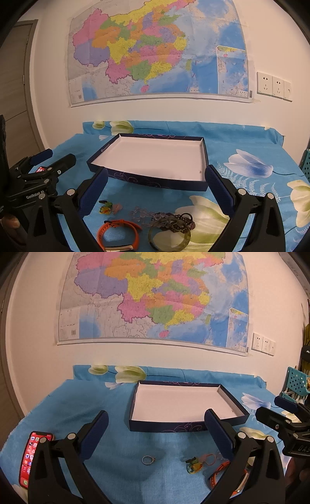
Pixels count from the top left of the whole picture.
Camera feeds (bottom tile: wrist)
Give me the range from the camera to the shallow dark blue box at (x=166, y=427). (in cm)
Approximately 21.7 centimetres.

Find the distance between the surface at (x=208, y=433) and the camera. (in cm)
The camera is 22.0 centimetres from the surface at (x=208, y=433).

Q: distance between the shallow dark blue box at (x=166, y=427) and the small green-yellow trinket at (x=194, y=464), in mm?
Approximately 91 millimetres.

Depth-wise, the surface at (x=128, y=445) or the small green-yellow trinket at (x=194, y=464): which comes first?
The small green-yellow trinket at (x=194, y=464) is nearer the lens.

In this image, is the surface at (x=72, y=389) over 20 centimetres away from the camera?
yes

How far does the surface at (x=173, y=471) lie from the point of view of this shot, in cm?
14.2 centimetres or so.

